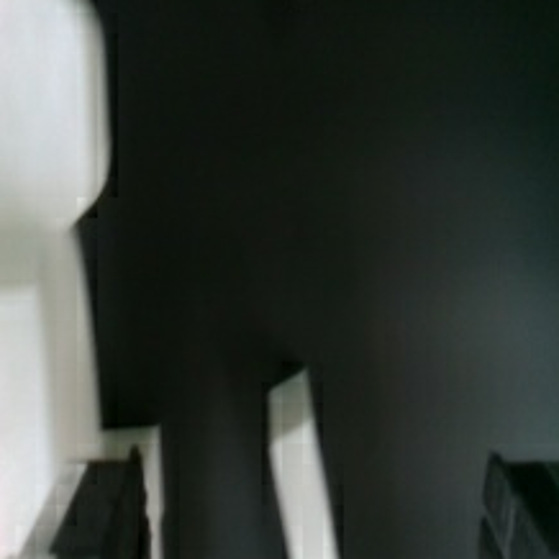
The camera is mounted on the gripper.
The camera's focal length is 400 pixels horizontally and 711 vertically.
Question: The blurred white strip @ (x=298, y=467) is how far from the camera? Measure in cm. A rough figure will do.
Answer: I'd say 20 cm.

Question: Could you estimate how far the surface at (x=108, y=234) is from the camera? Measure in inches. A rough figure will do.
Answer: The surface at (x=108, y=234) sits about 8 in away.

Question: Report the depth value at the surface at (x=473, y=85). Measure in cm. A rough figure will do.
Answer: Roughly 20 cm from the viewpoint.

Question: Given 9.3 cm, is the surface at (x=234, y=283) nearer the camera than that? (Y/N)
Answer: N

